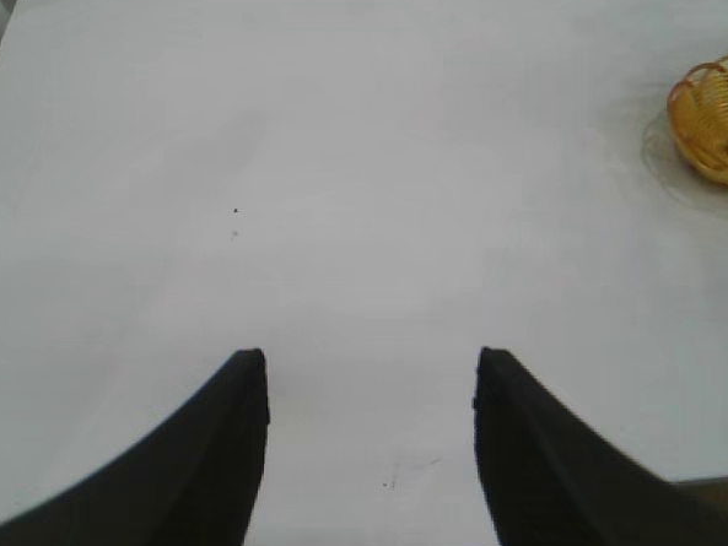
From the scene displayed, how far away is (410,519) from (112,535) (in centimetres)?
26.0

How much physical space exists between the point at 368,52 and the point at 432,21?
0.062 m

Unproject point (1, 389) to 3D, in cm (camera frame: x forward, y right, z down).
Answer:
(34.3, -19.1, 6.1)

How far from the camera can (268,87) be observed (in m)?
0.461

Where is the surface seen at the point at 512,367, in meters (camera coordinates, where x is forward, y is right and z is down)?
(0.112, 0.026, 0.017)

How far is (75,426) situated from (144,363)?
4.4 centimetres

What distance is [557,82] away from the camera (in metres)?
0.458

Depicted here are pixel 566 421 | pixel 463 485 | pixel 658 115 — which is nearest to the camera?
pixel 566 421

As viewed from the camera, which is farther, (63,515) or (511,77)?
(511,77)

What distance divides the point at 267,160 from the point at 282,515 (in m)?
0.226

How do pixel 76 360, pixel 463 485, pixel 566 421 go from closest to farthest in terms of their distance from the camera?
pixel 566 421
pixel 463 485
pixel 76 360

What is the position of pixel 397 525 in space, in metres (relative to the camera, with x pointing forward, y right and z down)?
(0.303, 0.016, 0.119)

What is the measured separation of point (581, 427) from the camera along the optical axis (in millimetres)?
93

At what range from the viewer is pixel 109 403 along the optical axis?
0.338m

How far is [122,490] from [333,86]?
16.43 inches

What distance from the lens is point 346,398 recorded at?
0.336 meters

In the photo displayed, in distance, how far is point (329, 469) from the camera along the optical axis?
31.8 centimetres

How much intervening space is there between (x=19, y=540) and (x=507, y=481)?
69mm

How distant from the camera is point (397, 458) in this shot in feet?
1.049

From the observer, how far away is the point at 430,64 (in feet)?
1.545

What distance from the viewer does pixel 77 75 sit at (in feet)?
1.540

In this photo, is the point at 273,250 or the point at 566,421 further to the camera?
the point at 273,250
